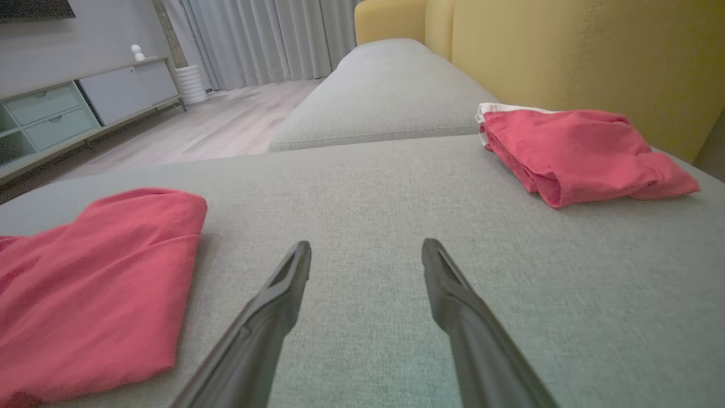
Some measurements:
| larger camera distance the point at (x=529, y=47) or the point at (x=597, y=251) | the point at (x=529, y=47) |
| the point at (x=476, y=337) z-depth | 2.7 inches |
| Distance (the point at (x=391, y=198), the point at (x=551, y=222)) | 5.2 inches |
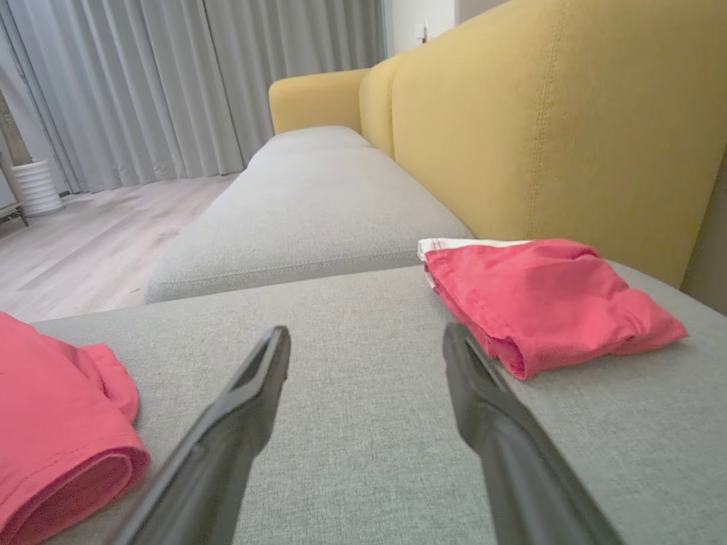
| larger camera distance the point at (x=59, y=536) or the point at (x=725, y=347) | the point at (x=725, y=347) |
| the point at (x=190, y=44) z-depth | 124.2 inches |
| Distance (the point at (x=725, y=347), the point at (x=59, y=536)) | 17.0 inches |
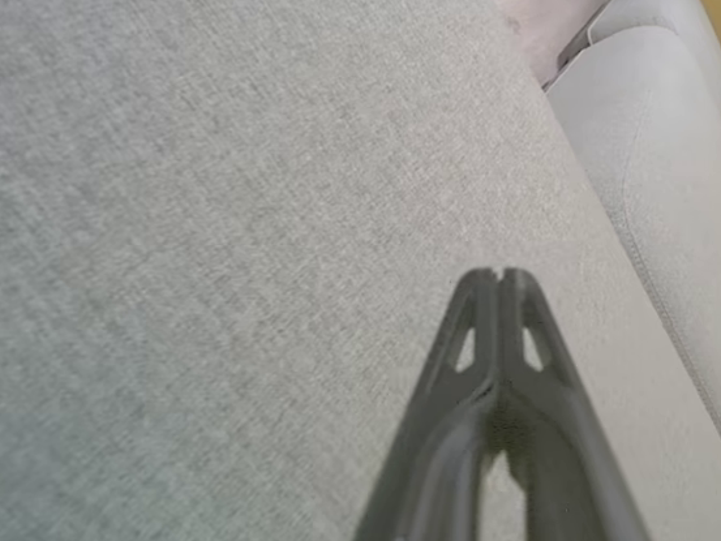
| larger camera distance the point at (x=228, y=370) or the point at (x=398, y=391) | the point at (x=398, y=391) |
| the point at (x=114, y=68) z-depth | 6.0 inches |
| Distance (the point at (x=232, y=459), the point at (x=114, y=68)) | 3.5 inches |
